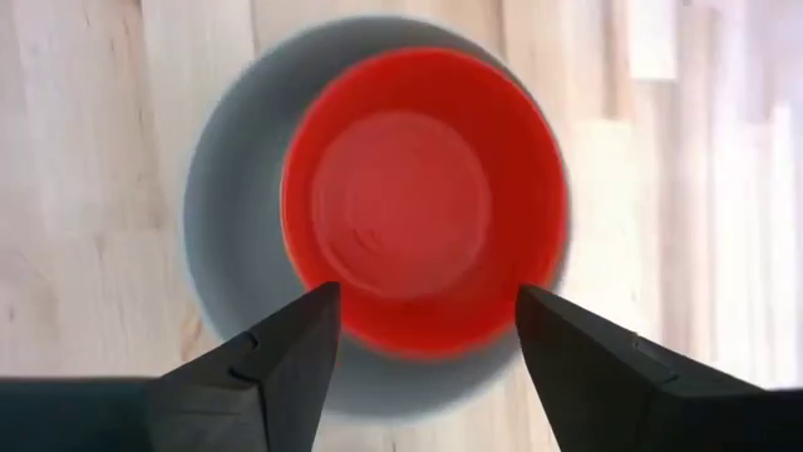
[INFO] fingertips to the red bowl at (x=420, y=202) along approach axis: 0.08 m
